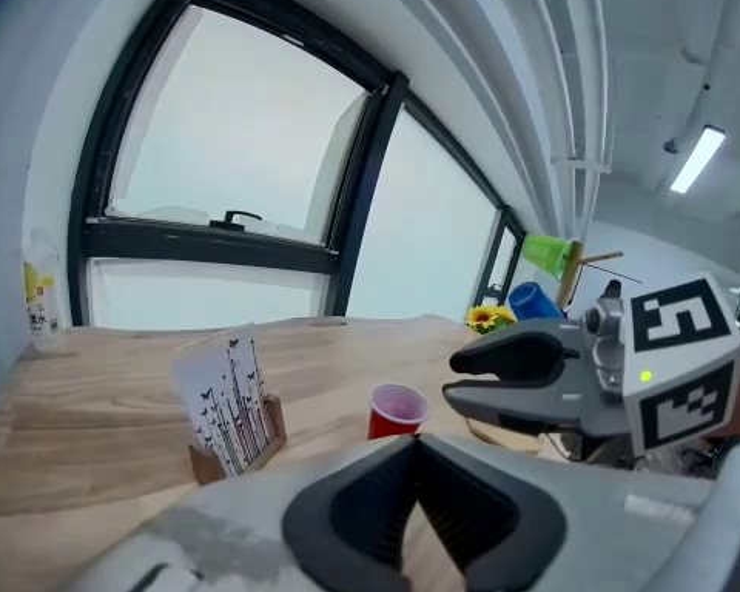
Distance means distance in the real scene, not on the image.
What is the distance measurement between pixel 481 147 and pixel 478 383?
1552mm

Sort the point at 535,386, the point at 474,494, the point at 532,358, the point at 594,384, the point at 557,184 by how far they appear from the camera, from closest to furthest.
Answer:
the point at 474,494 → the point at 594,384 → the point at 535,386 → the point at 532,358 → the point at 557,184

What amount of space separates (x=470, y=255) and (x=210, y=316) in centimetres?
185.3

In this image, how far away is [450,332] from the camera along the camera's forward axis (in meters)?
0.889

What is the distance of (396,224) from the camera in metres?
1.220

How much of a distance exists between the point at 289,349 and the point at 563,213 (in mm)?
2901

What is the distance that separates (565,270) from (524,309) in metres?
0.120

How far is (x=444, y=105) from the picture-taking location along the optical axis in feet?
3.139

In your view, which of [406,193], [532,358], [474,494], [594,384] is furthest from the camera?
[406,193]

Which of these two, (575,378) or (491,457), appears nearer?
(491,457)

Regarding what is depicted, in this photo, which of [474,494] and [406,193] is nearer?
[474,494]

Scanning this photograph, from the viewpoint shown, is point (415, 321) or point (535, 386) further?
point (415, 321)

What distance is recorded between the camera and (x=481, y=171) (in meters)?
1.513

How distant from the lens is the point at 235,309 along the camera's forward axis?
2.692 feet

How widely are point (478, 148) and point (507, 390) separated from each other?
158.7cm

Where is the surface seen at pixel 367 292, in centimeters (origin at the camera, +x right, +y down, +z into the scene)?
(-1.3, -2.0, 122.7)

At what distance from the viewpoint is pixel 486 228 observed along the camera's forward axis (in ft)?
6.348

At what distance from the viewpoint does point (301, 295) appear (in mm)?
989

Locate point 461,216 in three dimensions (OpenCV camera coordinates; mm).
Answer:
(663, -602, 1604)

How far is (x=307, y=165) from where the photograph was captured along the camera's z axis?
86.3 cm

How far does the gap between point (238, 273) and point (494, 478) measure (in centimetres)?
90.2

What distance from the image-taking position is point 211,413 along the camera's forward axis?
0.168 metres

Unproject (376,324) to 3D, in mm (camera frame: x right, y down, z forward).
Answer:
(23, 97, 784)
